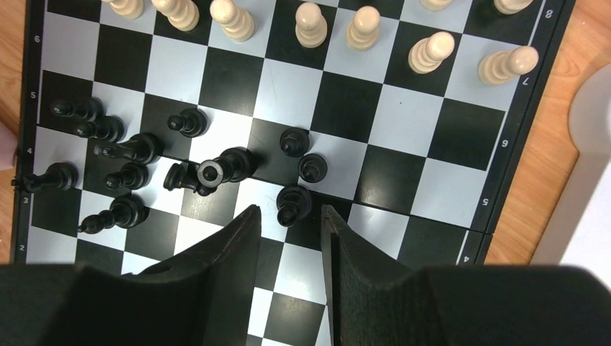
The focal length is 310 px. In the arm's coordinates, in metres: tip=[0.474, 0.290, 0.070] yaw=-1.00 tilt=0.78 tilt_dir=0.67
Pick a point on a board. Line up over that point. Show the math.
Board: pixel (418, 136)
Where the gripper would land: (290, 211)
Error right in the image ≈ 0.065 m
Error up in the image ≈ 0.037 m
Image right, in the arm's axes = (cos(yaw), sin(yaw)) = (cos(-1.00), sin(-1.00)) = (0.540, -0.841)
Image up, in the arm's axes = (-sin(yaw), cos(yaw)) = (0.841, 0.540)
Move = error right * image right + error up * image up = 0.065 * (0.540, -0.841) + 0.037 * (0.841, 0.540) = (0.066, -0.035) m
New position = tip + move = (0.474, 0.290) + (0.066, -0.035) = (0.540, 0.255) m
Distance to move = sqrt(0.066^2 + (-0.035)^2) = 0.075 m
Already lined up (within 0.02 m)? 0.075 >= 0.02, so no
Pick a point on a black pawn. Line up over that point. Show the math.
Black pawn: pixel (293, 200)
Where the gripper would land: (290, 211)
Error right in the image ≈ 0.001 m
Error up in the image ≈ 0.003 m
Image right, in the arm's axes = (cos(yaw), sin(yaw)) = (cos(-1.00), sin(-1.00)) = (0.540, -0.841)
Image up, in the arm's axes = (-sin(yaw), cos(yaw)) = (0.841, 0.540)
Move = error right * image right + error up * image up = 0.001 * (0.540, -0.841) + 0.003 * (0.841, 0.540) = (0.003, 0.001) m
New position = tip + move = (0.474, 0.290) + (0.003, 0.001) = (0.477, 0.291) m
Distance to move = sqrt(0.003^2 + 0.001^2) = 0.003 m
Already lined up (within 0.02 m)? 0.003 < 0.02, so yes
